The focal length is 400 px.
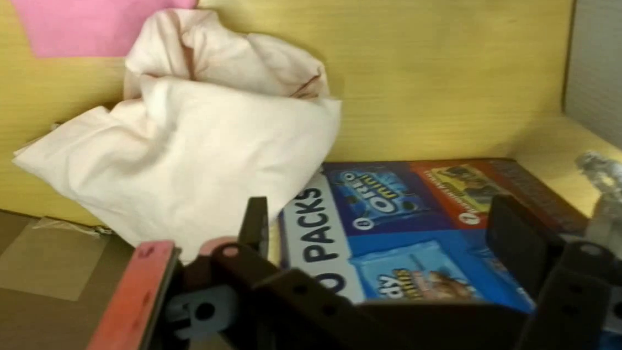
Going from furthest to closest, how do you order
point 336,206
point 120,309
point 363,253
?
point 336,206 → point 363,253 → point 120,309

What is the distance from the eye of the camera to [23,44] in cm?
30.2

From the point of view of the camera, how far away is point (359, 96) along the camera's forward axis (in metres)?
0.352

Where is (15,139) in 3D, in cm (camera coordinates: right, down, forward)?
(-24.6, -2.9, 33.6)

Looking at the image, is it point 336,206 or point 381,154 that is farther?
point 381,154

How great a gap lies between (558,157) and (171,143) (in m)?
0.367

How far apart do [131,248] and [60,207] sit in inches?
2.85

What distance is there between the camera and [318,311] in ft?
0.269

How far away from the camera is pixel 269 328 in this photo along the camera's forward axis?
9.4cm

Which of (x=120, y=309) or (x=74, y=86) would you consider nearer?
(x=120, y=309)

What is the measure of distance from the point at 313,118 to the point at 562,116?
25.1 centimetres

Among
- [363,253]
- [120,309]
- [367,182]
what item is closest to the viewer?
[120,309]

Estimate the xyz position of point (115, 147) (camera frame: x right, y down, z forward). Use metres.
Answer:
(-0.145, -0.021, 0.299)

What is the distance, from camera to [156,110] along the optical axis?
0.280 m

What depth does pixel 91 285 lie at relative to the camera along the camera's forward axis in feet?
1.077

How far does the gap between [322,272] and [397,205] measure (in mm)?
101

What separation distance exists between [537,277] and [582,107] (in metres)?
0.299

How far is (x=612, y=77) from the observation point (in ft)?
1.037

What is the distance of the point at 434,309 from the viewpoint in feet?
0.296

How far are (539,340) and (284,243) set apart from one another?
216mm

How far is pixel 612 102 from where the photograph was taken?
1.049ft

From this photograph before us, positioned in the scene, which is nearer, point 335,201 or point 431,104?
point 335,201

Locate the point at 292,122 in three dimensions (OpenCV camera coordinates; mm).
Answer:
(-14, -38, 295)
